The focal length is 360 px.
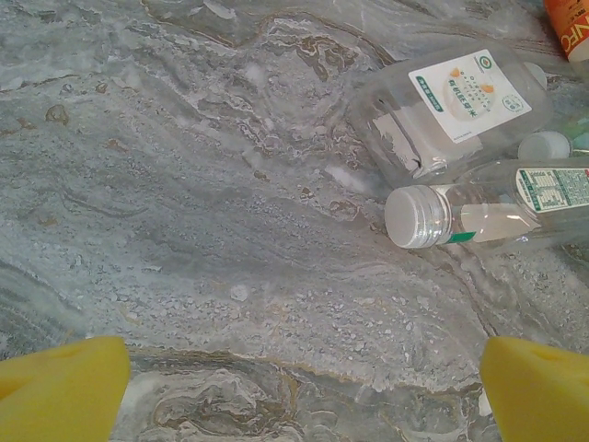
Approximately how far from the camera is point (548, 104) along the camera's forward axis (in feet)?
0.897

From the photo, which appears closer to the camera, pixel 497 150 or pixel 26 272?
pixel 26 272

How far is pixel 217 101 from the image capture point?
0.878 ft

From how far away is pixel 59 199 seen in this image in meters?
0.217

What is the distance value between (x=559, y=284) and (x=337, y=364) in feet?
0.638

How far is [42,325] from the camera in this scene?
19.2 centimetres

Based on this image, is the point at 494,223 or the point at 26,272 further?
the point at 494,223

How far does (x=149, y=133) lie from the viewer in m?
0.246

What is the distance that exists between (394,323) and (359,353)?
0.032m

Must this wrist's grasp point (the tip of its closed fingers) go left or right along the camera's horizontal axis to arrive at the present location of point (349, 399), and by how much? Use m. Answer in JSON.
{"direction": "right", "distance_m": 0.029}

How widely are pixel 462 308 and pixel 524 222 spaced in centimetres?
7.2

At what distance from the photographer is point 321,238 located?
247mm

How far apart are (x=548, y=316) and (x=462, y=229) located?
114 millimetres

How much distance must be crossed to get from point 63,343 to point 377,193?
0.720 feet

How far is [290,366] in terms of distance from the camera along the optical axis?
214mm

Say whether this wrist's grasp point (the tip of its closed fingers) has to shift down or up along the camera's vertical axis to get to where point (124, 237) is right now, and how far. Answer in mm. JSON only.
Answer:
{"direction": "up", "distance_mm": 26}

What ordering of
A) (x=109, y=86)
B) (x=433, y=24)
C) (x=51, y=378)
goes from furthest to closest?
(x=433, y=24) → (x=109, y=86) → (x=51, y=378)

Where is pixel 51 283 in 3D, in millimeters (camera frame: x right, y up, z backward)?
(-139, -34, -200)

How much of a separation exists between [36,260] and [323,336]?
0.173 m

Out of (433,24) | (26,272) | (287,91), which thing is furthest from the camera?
(433,24)

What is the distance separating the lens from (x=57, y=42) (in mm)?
254

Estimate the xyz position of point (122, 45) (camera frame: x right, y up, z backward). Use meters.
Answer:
(-0.131, 0.131, -0.266)

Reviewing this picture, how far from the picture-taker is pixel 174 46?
27.6 cm

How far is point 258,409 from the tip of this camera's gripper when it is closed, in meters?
0.132

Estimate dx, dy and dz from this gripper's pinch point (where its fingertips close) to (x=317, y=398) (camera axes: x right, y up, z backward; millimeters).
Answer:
(9, -69, -118)

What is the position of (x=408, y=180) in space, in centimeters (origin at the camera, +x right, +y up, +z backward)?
(7.8, 2.9, -25.8)
